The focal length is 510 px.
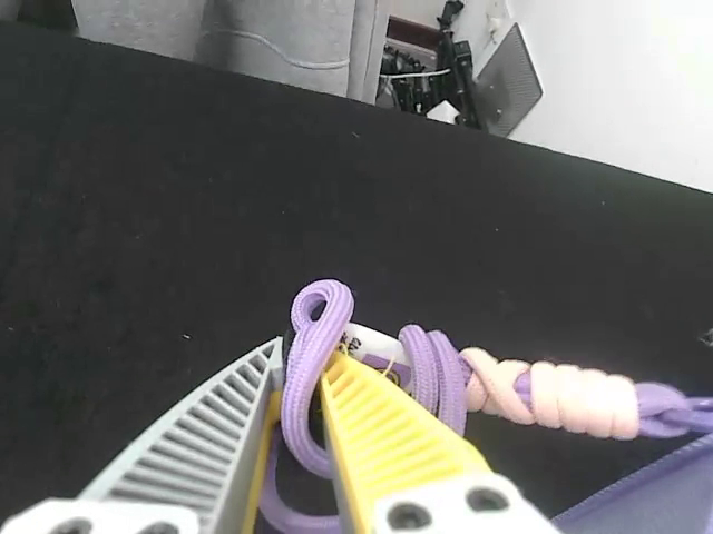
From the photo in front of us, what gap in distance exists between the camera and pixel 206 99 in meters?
0.379

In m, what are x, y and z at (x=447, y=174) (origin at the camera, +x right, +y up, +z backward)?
(0.086, 0.071, -0.413)

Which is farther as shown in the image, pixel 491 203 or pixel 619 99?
pixel 619 99

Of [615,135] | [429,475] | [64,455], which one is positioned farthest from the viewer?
[615,135]

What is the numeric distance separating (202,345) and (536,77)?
118.0 cm

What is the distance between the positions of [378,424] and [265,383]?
0.095 feet

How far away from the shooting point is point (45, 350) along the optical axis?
26.0 centimetres

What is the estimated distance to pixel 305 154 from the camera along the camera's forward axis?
1.247 feet

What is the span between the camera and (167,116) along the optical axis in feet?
1.184

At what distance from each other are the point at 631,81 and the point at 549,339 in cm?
82.6

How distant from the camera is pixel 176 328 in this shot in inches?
11.22

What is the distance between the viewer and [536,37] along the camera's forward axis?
1.227 m

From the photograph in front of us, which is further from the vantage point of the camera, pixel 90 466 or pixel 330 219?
pixel 330 219

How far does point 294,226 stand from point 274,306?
2.48 inches

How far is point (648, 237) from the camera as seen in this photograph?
0.444 metres

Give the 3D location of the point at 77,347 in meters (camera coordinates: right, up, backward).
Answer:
(-0.139, -0.046, -0.265)

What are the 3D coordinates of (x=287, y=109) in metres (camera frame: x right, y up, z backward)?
(-0.043, 0.120, -0.399)

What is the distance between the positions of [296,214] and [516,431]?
200mm

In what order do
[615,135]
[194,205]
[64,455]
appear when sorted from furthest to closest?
[615,135] → [194,205] → [64,455]

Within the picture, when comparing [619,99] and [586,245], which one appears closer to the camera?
[586,245]

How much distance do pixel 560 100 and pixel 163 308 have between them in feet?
3.623

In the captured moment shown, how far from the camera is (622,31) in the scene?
987 millimetres

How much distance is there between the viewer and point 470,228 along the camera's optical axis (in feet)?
1.279
